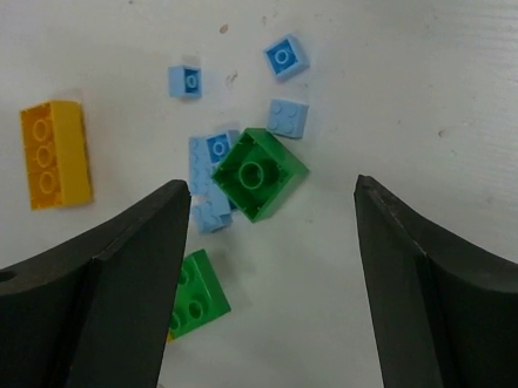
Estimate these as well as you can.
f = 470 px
Question: On the horizontal interval spanning the centers of the green lego at <260, 172> and the yellow brick at <56, 161>, which end, right or left, is the yellow brick at <56, 161> at?
Answer: left

Question: Quick one: tapping the yellow brick at <56, 161> to move it nearer the green lego at <260, 172>. left or right side, as seen in the image?
Answer: left

